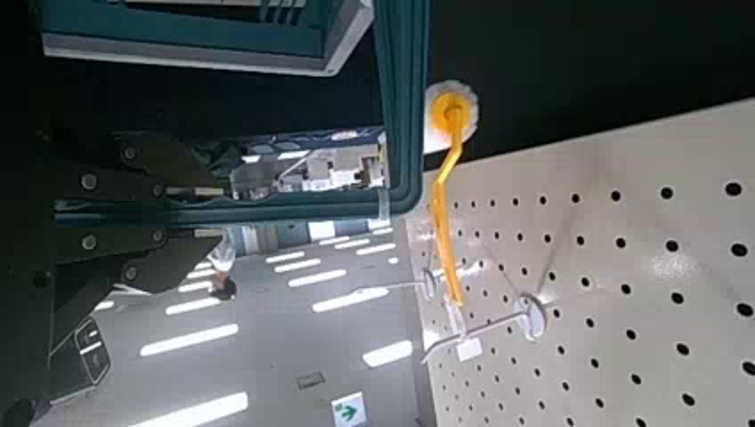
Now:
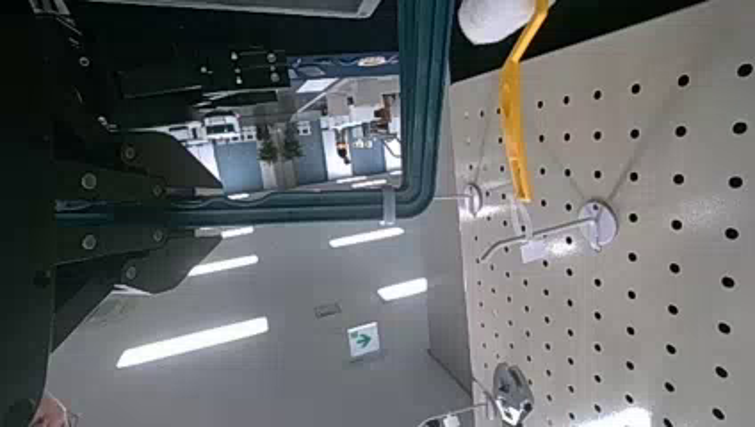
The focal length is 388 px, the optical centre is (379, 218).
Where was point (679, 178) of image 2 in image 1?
[585, 281]
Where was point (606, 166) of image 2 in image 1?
[530, 264]
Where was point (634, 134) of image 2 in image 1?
[547, 239]
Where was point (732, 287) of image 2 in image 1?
[639, 384]
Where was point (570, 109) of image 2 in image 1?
[496, 211]
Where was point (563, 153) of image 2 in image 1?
[496, 250]
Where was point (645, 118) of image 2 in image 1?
[553, 226]
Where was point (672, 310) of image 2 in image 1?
[598, 403]
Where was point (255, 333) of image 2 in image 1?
[234, 411]
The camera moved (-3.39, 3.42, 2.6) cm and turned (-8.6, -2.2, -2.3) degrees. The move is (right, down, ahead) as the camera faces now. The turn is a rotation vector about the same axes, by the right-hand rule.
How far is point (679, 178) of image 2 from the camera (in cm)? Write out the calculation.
Same point in image 1: (585, 281)
Lens distortion: small
Without the rotation = (585, 281) rotated by (8.6, 2.2, 2.3) degrees = (600, 231)
Parallax in x = 600 - 679 = -79 px
Pixels from centre = 600 - 379 = 221 px
Depth = (focal length · move right - pixels from centre · move ahead) / parallax = (388 · (-3.39) - 221 · 2.6) / (-79) = (-1315.32 - 574.6) / (-79) = -1889.92 / (-79) = 23.9 cm
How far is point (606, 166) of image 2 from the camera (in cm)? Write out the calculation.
Same point in image 1: (530, 264)
Lens distortion: small
Without the rotation = (530, 264) rotated by (8.6, 2.2, 2.3) degrees = (545, 212)
Parallax in x = 545 - 606 = -61 px
Pixels from centre = 545 - 379 = 166 px
Depth = (focal length · move right - pixels from centre · move ahead) / parallax = (388 · (-3.39) - 166 · 2.6) / (-61) = (-1315.32 - 431.6) / (-61) = -1746.92 / (-61) = 28.6 cm
